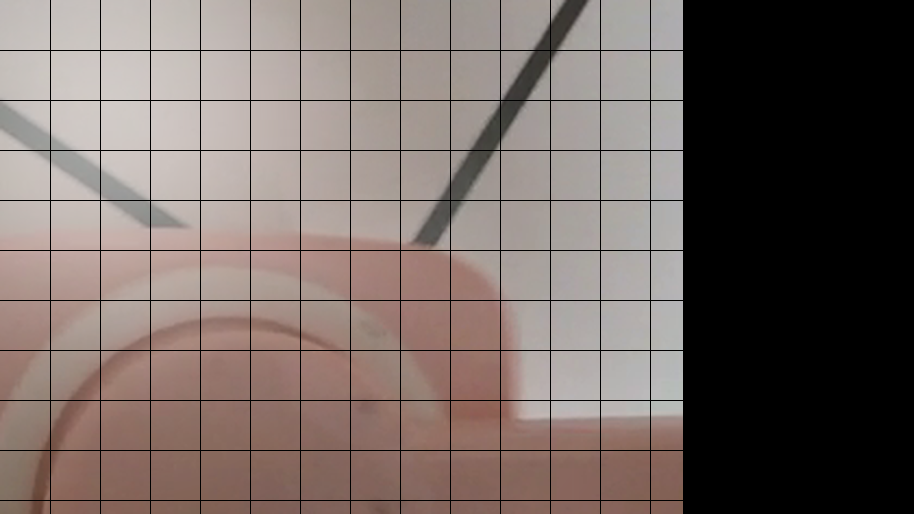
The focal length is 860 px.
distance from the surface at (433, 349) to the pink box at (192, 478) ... 0.024 metres
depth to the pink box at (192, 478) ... 0.057 metres
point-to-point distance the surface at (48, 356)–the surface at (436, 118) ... 0.095 metres
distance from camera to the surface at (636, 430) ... 0.065 metres
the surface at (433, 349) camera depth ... 0.073 metres
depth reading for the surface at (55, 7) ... 0.125 metres
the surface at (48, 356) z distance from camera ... 0.060 metres
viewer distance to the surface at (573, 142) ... 0.150 metres
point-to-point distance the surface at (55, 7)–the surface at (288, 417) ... 0.091 metres
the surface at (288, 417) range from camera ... 0.058 metres
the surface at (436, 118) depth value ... 0.143 metres
